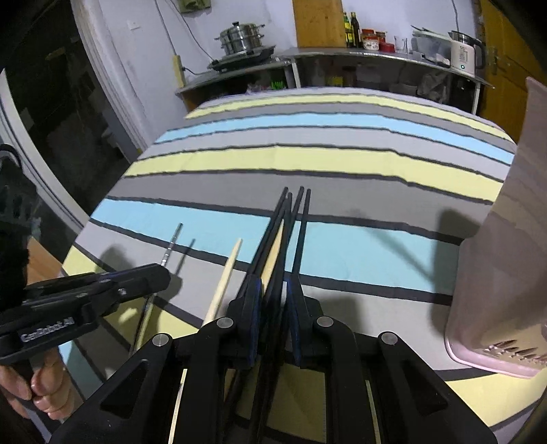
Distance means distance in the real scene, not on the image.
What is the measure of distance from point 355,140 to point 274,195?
0.406ft

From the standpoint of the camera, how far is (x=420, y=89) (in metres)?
0.836

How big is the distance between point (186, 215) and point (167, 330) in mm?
115

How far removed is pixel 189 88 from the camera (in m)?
1.009

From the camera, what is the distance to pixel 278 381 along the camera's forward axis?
99mm

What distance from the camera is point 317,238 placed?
0.152 m

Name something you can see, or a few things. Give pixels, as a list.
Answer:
- white kettle (464,56)
- steamer pot (241,38)

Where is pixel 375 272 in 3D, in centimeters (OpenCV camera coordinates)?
(6.8, 2.9, 12.5)

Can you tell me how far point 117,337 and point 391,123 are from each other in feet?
1.327

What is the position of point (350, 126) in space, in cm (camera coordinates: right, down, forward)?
(10.3, -13.3, 23.8)

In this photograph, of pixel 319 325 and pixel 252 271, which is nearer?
pixel 319 325

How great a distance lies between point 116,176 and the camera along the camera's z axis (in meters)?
2.024

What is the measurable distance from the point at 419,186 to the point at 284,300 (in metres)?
0.156

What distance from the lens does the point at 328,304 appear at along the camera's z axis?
0.397 ft

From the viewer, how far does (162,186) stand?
0.252 meters

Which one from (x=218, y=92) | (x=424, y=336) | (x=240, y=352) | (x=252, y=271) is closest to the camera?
(x=240, y=352)

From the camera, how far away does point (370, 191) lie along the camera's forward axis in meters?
0.166

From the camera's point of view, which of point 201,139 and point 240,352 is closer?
point 240,352
